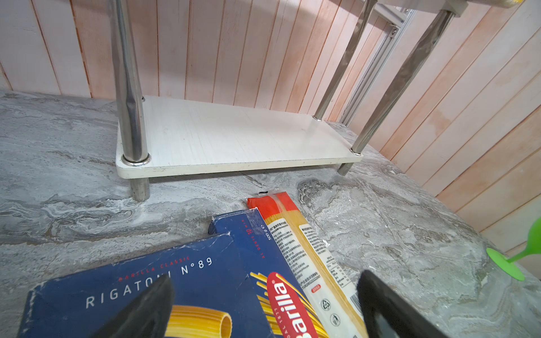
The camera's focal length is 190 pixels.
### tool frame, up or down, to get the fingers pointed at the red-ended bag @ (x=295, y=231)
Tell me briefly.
You'd move down.

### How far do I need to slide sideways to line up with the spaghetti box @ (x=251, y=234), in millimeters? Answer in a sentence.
For the fingers to line up with the spaghetti box @ (x=251, y=234), the hand should shift 15 mm to the left.

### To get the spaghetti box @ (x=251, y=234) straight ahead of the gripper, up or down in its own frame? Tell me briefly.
Shift down.

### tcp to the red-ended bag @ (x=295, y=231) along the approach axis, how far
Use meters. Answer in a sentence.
In the pointing direction, the distance still to close between the jaws and the red-ended bag @ (x=295, y=231) is 0.153 m.

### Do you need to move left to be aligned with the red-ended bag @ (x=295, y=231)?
No

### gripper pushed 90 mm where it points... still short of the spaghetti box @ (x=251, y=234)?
Yes

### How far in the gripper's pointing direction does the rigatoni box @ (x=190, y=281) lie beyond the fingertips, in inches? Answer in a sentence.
Along the tool axis, the rigatoni box @ (x=190, y=281) sits beyond the tool tip by 1.7 in.

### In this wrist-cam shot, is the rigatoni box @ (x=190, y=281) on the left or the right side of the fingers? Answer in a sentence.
Aligning the TCP with the rigatoni box @ (x=190, y=281) requires a shift to the left.

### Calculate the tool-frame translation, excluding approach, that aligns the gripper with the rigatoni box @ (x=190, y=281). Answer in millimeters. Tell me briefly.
Shift 61 mm to the left and 58 mm down.

